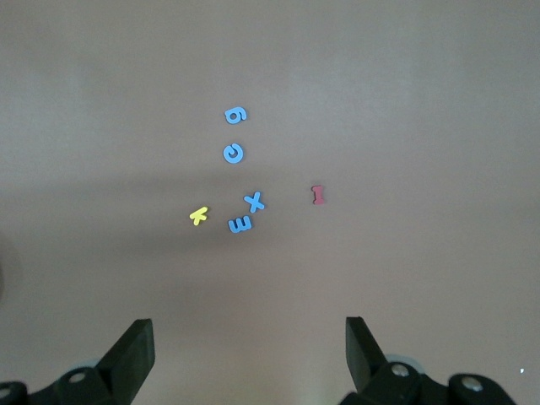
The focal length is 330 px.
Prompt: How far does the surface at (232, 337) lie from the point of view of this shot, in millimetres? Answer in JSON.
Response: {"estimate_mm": 616}

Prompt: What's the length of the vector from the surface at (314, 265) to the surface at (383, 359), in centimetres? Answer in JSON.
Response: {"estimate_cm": 47.7}

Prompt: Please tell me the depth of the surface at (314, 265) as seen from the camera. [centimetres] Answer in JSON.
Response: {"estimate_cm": 58.5}

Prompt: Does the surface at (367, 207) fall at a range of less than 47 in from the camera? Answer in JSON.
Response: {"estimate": true}

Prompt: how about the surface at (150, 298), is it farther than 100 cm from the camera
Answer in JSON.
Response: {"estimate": false}

